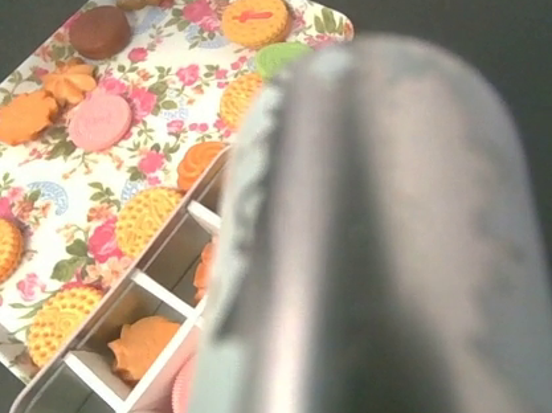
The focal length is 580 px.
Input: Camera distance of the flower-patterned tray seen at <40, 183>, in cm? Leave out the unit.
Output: 38.1
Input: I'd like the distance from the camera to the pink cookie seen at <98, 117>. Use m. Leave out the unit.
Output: 0.398
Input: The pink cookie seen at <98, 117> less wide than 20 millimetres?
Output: No
